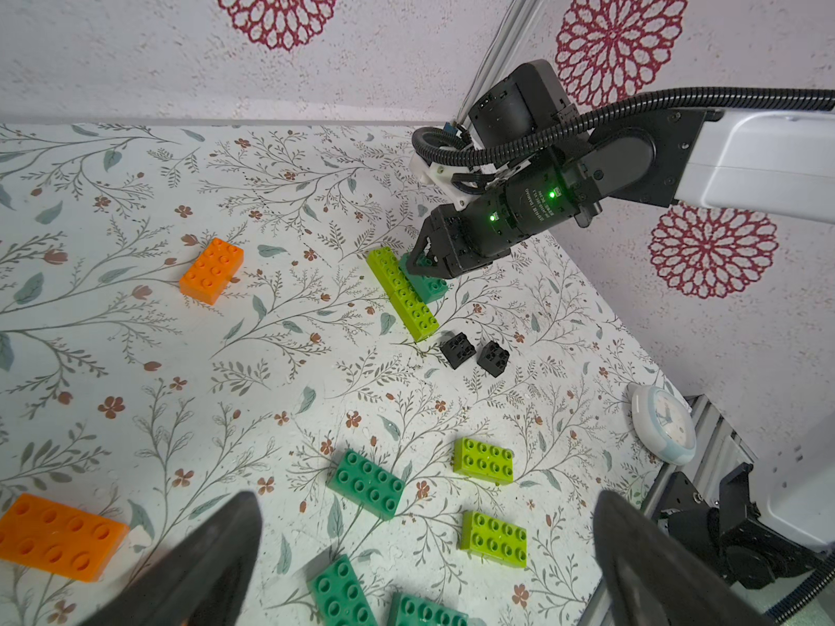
How far should the hand move laterally to line up with the lime green brick near (x=493, y=540)?
Answer: It's 5.8 centimeters to the right.
With depth held fixed, what translation aligns the gripper with the orange lego brick near (x=51, y=538)?
Answer: Move 24.2 centimeters to the left and 13.4 centimeters down.
At what distance from the camera does the orange lego brick near (x=51, y=538) appear?
Answer: It's about 22.2 centimeters away.
Forward distance along the approach axis, fingertips to the lime green brick near (x=493, y=540)?
Answer: 14.3 centimeters forward.
